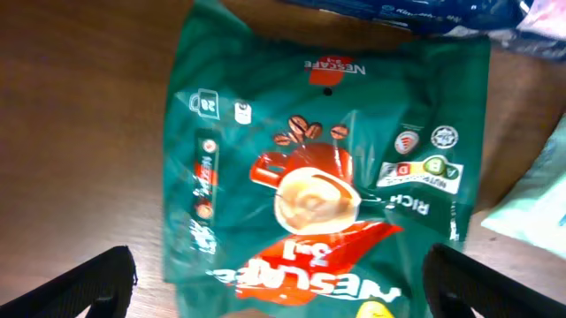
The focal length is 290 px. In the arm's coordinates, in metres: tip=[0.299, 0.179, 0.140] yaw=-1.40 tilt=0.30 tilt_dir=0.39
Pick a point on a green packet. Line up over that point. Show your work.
Green packet: pixel (323, 138)
Going straight down, the gripper lands at: (292, 190)
Gap right in the image: about 0.019 m
Gap up in the image: about 0.034 m
Image right, in the arm's axes = (cos(yaw), sin(yaw)) = (cos(-1.40), sin(-1.40)) = (0.170, -0.985)
Image up, in the arm's axes = (-sin(yaw), cos(yaw)) = (0.985, 0.170)
Move = gap right * image right + gap up * image up = 0.019 * (0.170, -0.985) + 0.034 * (0.985, 0.170) = (0.037, -0.013) m
Goal = tip + move = (0.299, 0.179) + (0.037, -0.013) = (0.336, 0.166) m
Length of the move = sqrt(0.037^2 + (-0.013)^2) = 0.039 m
Lined up to begin with (within 0.02 m)? 0.039 >= 0.02, so no
